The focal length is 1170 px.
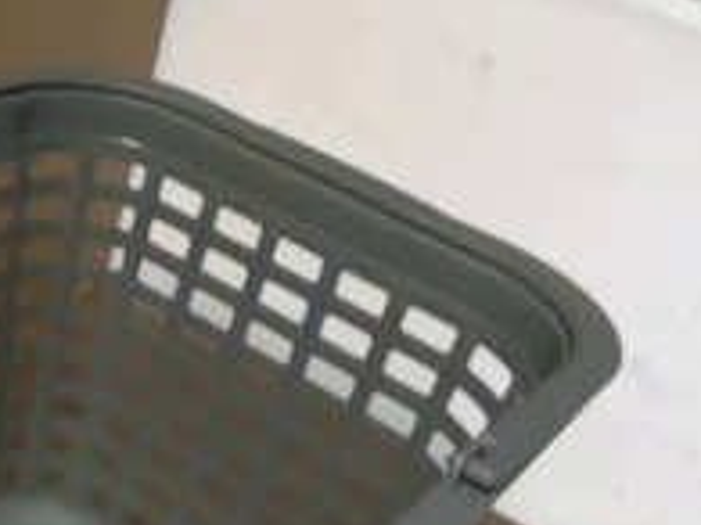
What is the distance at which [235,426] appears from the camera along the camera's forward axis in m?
0.583

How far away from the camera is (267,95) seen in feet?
2.775

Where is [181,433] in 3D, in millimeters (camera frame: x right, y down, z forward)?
(-90, 89, 602)

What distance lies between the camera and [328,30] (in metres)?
0.810

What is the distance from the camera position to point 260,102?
851mm

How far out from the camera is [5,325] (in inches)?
23.01

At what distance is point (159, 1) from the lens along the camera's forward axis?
0.851 metres

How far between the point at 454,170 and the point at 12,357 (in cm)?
33.0

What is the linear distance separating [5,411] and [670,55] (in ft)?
1.411

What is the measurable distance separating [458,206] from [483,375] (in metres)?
0.287

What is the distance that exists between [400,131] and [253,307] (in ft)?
0.898

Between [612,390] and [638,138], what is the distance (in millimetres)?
162

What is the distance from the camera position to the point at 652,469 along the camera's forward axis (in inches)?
30.64

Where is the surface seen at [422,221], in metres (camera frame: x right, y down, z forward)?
(0.029, -0.018, 0.527)

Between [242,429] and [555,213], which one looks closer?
[242,429]

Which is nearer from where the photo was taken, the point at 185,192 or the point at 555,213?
the point at 185,192

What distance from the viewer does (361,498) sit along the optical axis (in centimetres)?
55.0

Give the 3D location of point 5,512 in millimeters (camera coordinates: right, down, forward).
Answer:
(-193, 140, 627)

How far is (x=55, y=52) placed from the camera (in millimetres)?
767

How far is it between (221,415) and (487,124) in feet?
0.961
